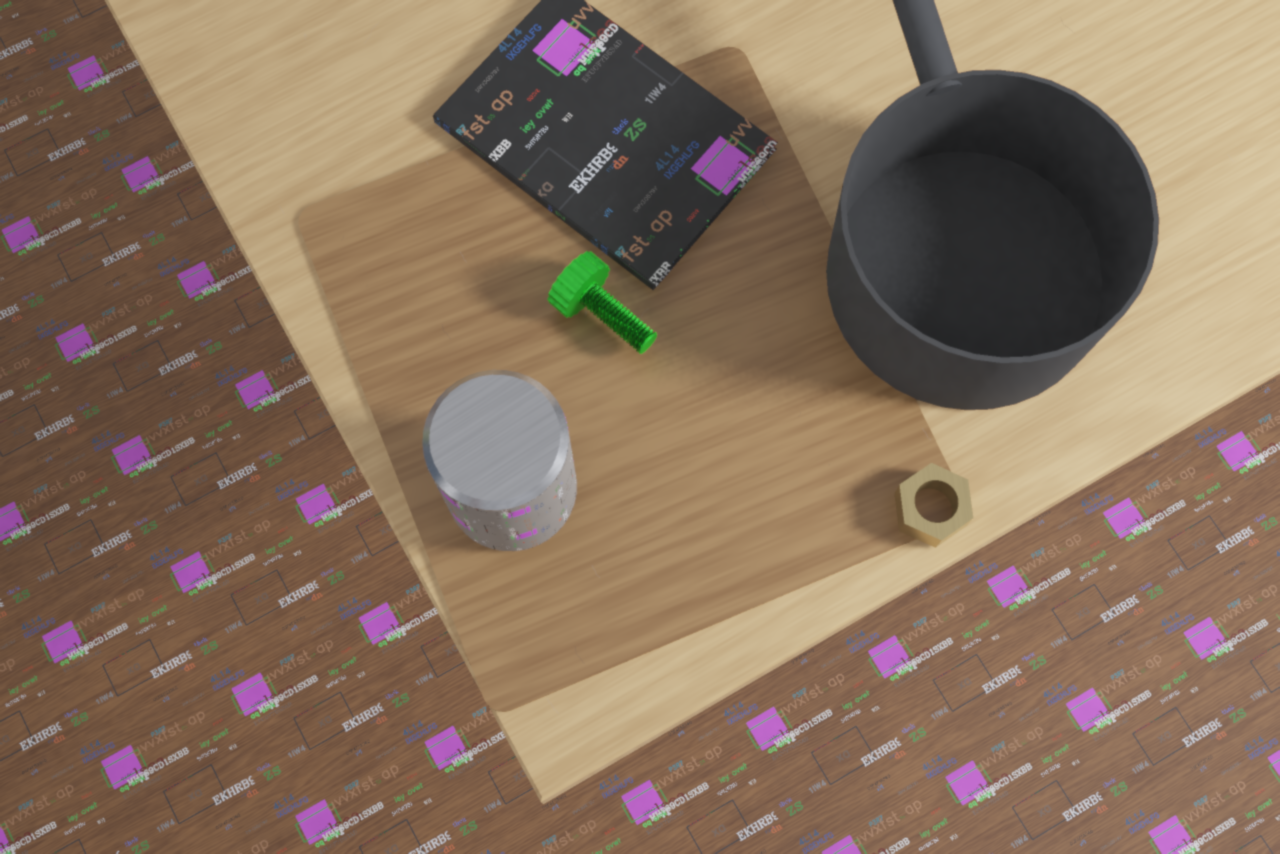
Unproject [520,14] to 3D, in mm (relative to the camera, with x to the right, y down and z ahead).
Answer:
(-75, -257, 997)

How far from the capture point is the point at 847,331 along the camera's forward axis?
0.921m

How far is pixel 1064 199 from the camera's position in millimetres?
955

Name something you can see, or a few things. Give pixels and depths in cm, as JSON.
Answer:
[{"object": "book", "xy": [606, 135], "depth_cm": 96.1}, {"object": "nut", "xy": [943, 484], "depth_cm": 89.5}]

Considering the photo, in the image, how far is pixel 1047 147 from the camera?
0.929m

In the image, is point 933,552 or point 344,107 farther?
point 344,107

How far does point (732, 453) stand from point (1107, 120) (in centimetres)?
27.5

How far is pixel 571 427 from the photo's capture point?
0.920 m

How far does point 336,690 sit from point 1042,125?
1066 millimetres

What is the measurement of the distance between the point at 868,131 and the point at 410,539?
341 millimetres

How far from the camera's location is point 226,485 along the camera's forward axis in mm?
1766

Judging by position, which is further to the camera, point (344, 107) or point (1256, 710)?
point (1256, 710)

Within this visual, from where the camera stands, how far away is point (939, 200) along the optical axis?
0.955 m

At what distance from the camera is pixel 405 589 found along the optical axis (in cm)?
173.3

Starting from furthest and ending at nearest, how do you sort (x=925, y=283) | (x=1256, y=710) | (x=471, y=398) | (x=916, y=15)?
(x=1256, y=710) > (x=925, y=283) > (x=916, y=15) > (x=471, y=398)

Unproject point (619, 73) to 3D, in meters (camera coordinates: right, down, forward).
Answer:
(-0.012, -0.215, 0.972)

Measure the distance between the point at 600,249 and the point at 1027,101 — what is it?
25.9 cm

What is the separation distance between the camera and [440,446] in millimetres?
803
